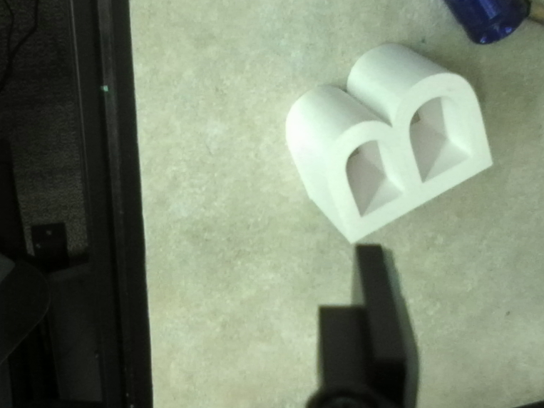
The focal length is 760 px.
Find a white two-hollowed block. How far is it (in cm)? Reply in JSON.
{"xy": [388, 144], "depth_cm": 27.3}
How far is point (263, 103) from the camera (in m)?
0.29
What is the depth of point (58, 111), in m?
1.16
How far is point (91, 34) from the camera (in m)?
0.26
